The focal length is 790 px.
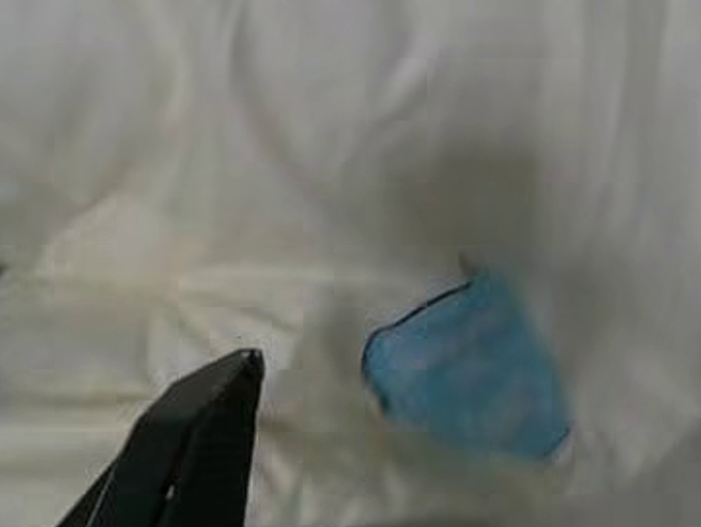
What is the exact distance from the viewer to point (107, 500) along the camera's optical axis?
7.9cm

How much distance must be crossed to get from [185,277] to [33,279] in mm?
45

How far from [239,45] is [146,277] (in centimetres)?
8.3

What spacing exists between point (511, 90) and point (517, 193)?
0.039m

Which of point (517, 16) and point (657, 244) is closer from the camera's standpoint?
point (517, 16)

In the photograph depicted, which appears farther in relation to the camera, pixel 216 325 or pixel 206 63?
pixel 216 325

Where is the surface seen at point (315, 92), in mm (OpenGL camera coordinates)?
(-10, 51, -235)

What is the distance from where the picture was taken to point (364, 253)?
26.9 centimetres

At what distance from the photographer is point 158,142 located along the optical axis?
0.771ft

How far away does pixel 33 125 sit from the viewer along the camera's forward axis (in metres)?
0.224

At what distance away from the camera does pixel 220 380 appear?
102 mm

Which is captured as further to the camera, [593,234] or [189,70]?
[593,234]

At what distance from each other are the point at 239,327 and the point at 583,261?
5.06 inches

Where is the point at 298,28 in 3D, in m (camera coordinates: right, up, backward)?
(-0.015, 0.067, -0.227)

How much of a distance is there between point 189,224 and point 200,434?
16.9cm

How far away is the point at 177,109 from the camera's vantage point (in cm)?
23.2

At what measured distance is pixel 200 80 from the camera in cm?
22.9

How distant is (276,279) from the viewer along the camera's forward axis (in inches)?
10.64

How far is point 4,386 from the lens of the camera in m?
0.268

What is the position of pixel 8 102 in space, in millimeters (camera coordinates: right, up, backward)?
(-90, 43, -219)

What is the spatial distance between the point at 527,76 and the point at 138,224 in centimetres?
12.9
